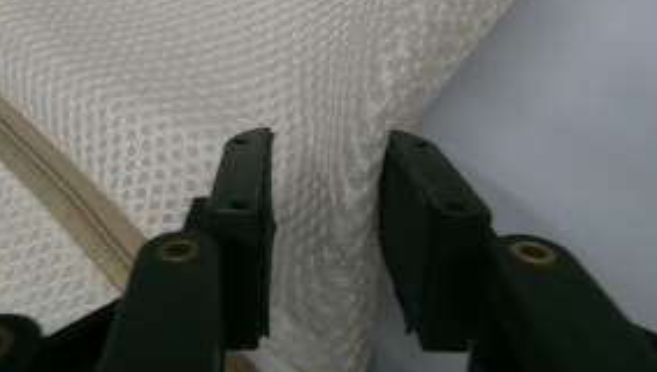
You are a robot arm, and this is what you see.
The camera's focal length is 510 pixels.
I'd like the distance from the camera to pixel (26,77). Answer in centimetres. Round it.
15 centimetres
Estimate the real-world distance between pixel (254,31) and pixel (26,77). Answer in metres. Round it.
0.08 metres
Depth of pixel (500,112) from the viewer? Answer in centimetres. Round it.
13 centimetres
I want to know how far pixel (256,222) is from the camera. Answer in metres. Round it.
0.08 metres
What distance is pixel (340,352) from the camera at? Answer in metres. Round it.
0.10 metres
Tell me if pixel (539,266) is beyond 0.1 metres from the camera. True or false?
false
